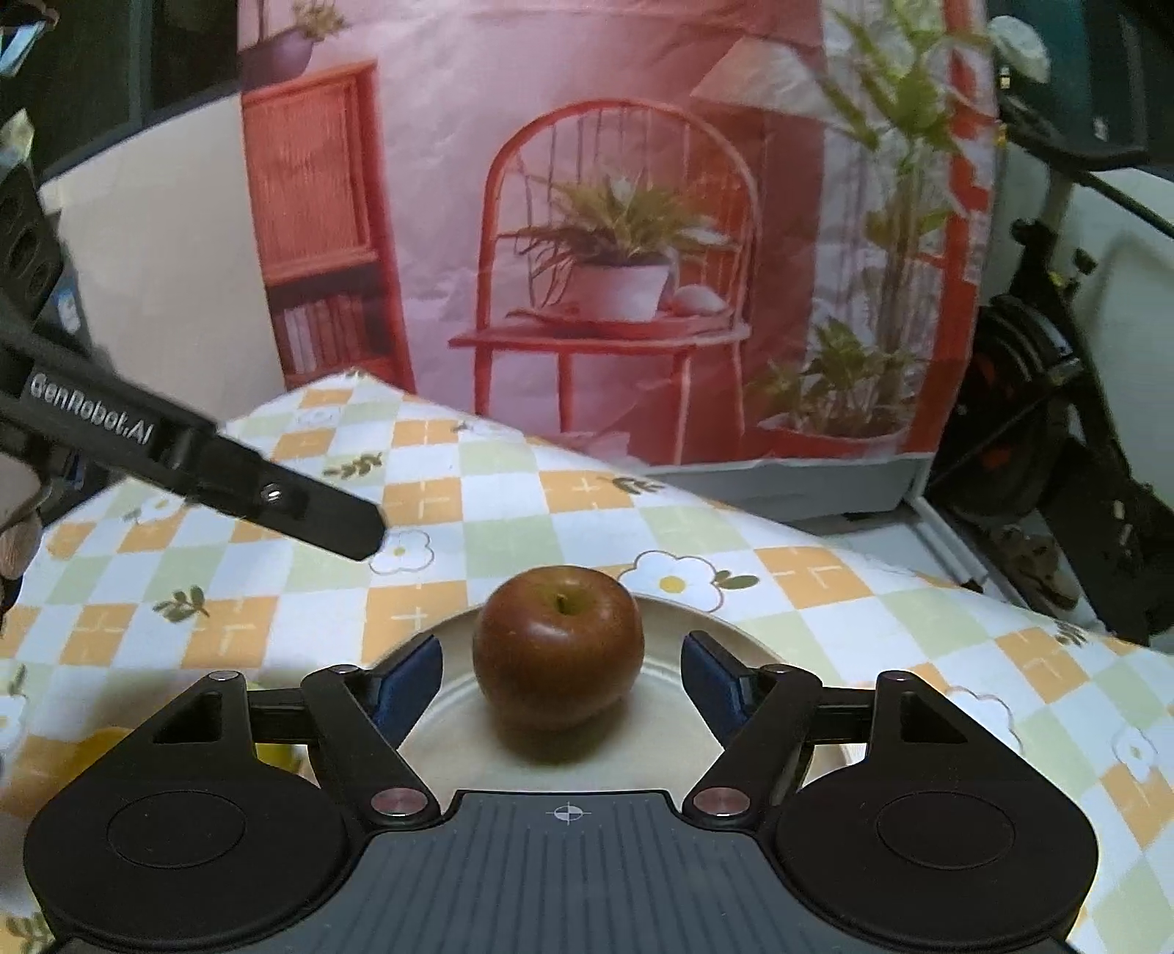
How wide does the hand have to open to take the dark red apple? Measure in centimeters.
6.2 centimetres
Looking at this photo, what's the depth of the dark red apple? Measure in centimeters.
18.1 centimetres
For this image, determine the depth of the cream plate. Measure in centimeters.
20.4 centimetres
